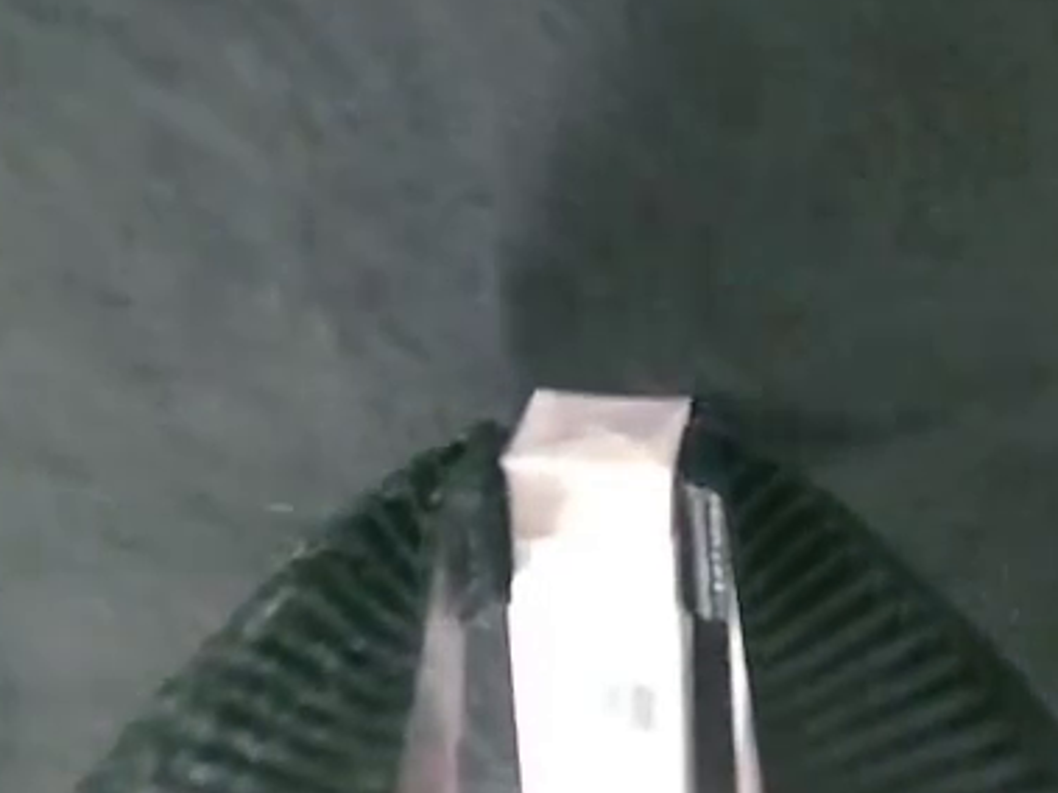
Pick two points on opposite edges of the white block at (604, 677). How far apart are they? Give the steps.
Actual size ≈ 1.8 cm
Opposite edges: (512, 679), (687, 677)
Size in the image = √((687 − 512)² + (679 − 677)²) = 175 px
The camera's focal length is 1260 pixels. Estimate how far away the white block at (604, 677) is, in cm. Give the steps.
Distance = focal length × actual size / size in the image = 1260 × 1.8 / 175 = 13.0 cm
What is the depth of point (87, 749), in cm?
15.4
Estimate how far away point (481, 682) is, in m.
0.14
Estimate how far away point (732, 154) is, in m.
0.11
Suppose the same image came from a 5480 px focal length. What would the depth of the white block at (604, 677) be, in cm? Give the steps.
Distance = focal length × actual size / size in the image = 5480 × 1.8 / 175 = 56.4 cm
